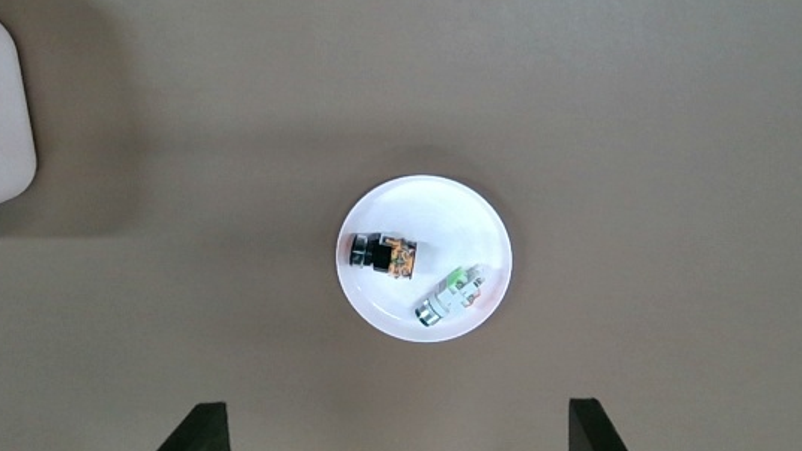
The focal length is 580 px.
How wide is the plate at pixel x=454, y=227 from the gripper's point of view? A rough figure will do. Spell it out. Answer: one hundred eighty-four millimetres
